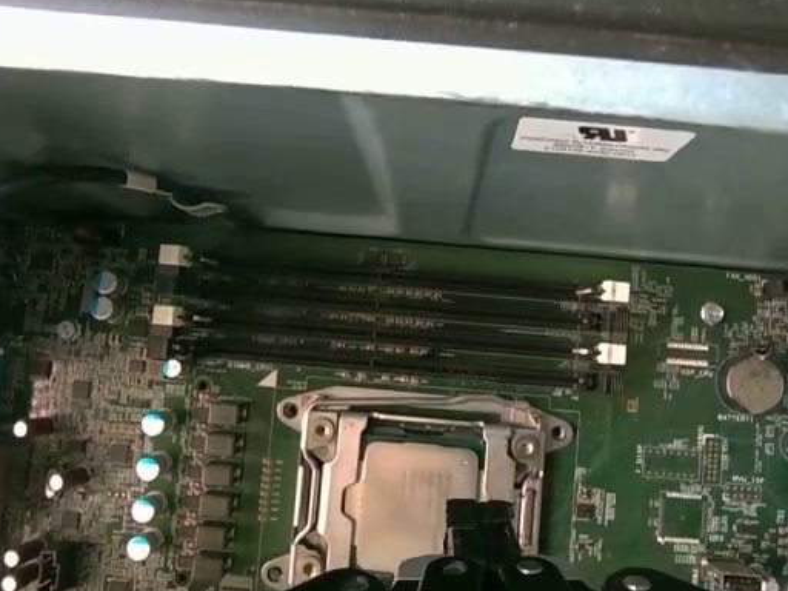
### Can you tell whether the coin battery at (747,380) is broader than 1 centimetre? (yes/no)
yes

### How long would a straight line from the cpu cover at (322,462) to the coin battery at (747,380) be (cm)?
Around 15 centimetres, point to point.

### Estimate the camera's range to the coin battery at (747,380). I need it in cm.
That's 21 centimetres.

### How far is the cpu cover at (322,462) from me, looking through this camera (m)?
I'd say 0.21 metres.

